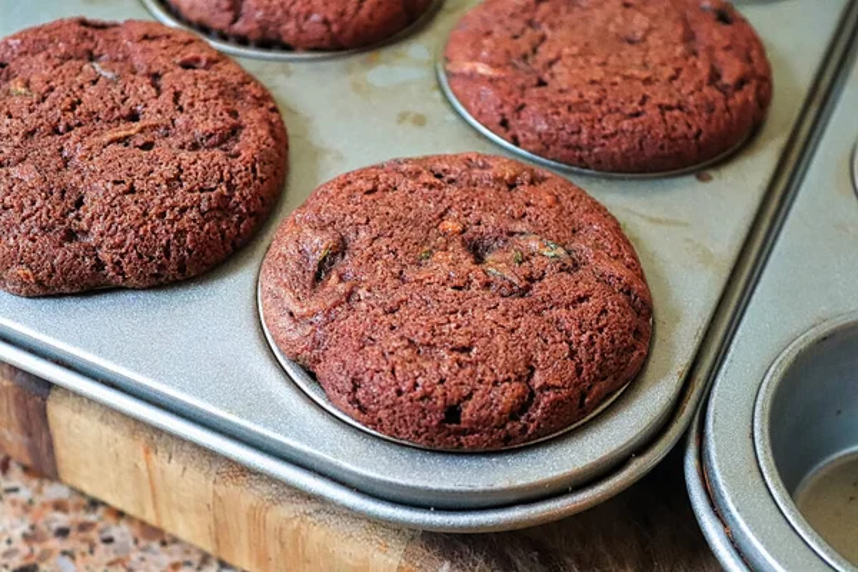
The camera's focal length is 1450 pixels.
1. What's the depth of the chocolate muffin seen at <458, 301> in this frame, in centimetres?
about 26.0 cm
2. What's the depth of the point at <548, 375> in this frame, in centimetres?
about 25.2 cm
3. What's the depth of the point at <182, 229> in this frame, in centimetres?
about 27.2 cm
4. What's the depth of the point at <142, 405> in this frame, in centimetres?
about 25.9 cm
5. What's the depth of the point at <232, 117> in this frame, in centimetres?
about 29.4 cm
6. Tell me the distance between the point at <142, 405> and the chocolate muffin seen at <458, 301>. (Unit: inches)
about 2.3 in
